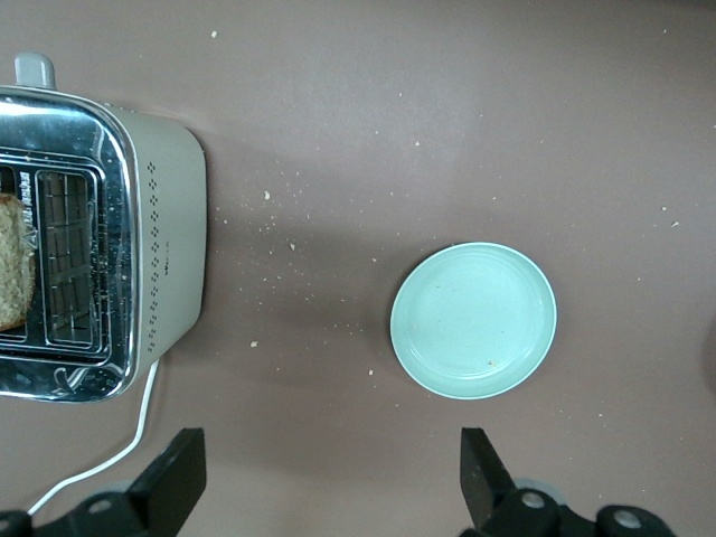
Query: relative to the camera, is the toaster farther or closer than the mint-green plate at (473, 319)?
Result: closer
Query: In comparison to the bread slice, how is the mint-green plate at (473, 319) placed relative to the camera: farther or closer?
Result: farther
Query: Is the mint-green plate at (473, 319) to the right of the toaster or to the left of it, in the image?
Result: right
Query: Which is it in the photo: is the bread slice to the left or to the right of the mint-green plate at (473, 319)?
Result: left
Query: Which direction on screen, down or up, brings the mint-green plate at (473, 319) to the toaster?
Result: up
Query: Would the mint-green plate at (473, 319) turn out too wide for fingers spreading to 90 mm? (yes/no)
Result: yes
